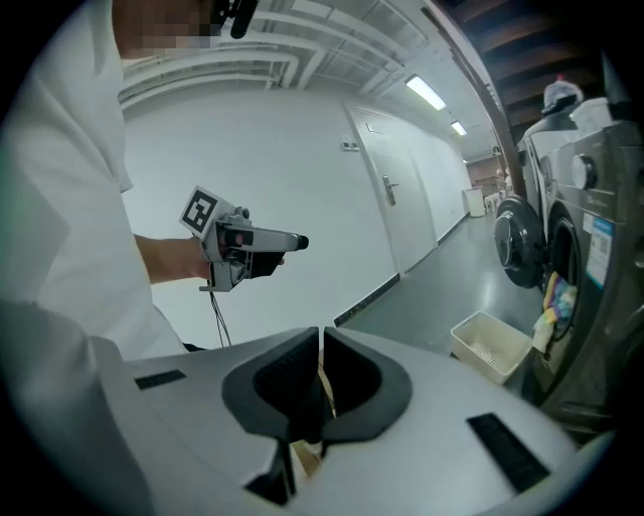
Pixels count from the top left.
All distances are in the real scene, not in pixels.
The segment joining point <370, 216> and point <441, 184> has a length of 2.22 meters.
The front-to-back separation from point <268, 279> back to point <370, 216> is 0.44 meters.
The depth of point <340, 152> is 1.27 meters.
Point <352, 237> appears at a camera distance of 1.32 meters.
From the lens, point <441, 184> is about 2.33 meters away.
distance from point <340, 152> to point <268, 279> is roughly 1.28 meters
Along the camera's viewing axis, point <389, 154> is 1.61 meters out.
